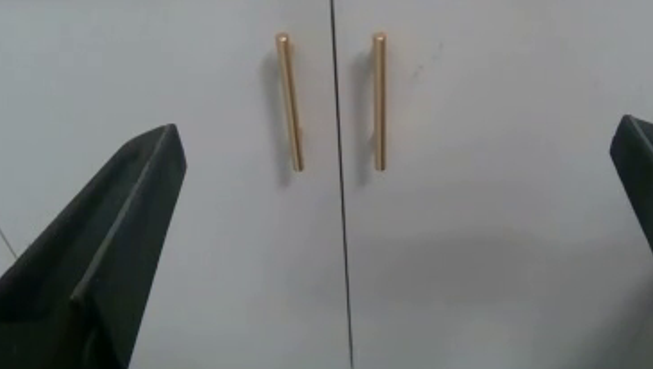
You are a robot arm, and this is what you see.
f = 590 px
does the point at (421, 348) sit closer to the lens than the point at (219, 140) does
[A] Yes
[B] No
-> B
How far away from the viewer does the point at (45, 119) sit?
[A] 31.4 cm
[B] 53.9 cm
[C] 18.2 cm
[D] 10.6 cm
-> B
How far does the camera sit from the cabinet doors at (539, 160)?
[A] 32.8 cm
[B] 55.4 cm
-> B
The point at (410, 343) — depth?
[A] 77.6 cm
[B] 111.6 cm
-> A
